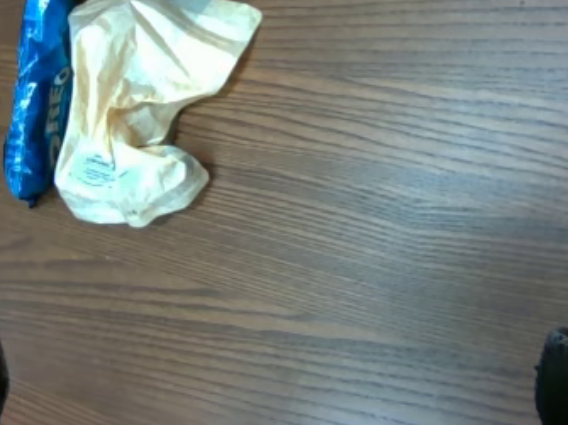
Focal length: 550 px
<question>How far forward, along the gripper's axis, is the small blue packet from the tips of the jaws?
A) 13.1 in B) 82.6 in C) 44.7 in D) 24.2 in</question>
<answer>A</answer>
<question>How far should the hand move laterally to line up with the small blue packet?
A) right by 6.8 in B) left by 6.8 in</question>
<answer>B</answer>
